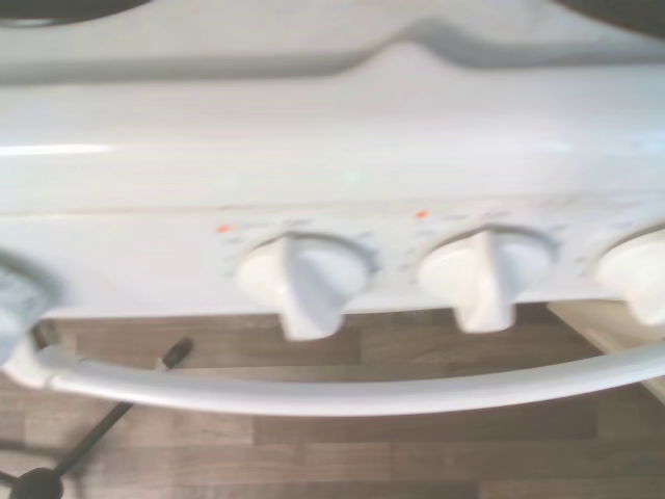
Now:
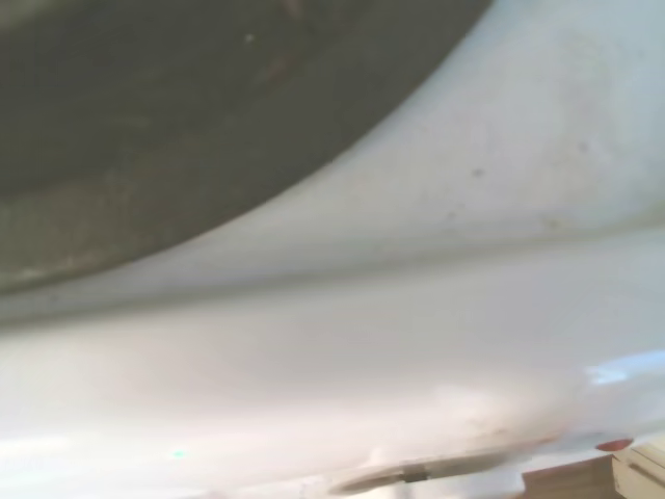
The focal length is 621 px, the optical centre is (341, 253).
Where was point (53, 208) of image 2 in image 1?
out of view
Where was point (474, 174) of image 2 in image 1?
out of view
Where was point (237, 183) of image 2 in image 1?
out of view
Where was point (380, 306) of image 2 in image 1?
out of view
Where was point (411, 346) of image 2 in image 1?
out of view
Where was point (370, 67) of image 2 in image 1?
out of view
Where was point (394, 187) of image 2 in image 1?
out of view
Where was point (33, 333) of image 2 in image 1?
out of view
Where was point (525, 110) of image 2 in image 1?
out of view
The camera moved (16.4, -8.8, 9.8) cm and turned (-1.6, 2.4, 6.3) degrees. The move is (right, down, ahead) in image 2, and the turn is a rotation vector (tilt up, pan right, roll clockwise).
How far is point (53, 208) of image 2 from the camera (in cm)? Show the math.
Same point in image 1: out of view, so can't triangulate
Depth ≈ 9.3 cm
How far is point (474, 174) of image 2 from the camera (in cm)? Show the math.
Same point in image 1: out of view, so can't triangulate
Depth ≈ 10.3 cm
